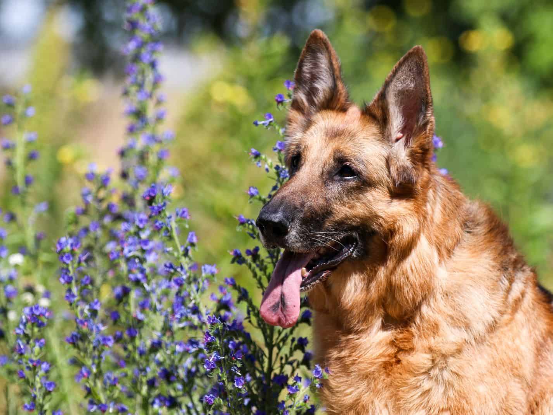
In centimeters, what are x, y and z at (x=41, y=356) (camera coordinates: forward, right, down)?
(305, -122, 78)

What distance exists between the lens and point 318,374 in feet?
8.21

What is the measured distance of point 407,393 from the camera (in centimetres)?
281

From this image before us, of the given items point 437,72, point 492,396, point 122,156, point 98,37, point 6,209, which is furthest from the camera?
point 98,37

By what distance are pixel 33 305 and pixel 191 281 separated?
2.53 feet

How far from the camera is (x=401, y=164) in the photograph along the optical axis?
2945mm

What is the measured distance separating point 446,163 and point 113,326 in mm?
5542

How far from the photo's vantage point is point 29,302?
11.6 feet

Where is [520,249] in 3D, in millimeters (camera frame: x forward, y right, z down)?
(3581, 1482, 256)

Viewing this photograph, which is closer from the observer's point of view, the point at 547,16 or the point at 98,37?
the point at 547,16

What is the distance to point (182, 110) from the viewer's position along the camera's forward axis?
10.2m

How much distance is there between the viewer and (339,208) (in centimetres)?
294

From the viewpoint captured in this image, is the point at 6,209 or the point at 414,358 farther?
the point at 6,209

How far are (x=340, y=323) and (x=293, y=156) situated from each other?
0.94m

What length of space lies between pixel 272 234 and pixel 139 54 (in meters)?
1.67

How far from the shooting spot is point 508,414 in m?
2.71

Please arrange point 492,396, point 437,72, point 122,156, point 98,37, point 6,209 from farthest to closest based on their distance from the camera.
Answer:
point 98,37
point 437,72
point 6,209
point 122,156
point 492,396

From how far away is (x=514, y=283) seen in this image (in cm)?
303

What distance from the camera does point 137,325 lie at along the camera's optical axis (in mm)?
3060

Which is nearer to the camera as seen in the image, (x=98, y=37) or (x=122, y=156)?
(x=122, y=156)

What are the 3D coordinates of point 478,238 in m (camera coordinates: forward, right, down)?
(3.11, 1.07, 0.16)

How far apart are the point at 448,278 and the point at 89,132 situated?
13.4 metres

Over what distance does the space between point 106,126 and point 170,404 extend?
45.1 feet
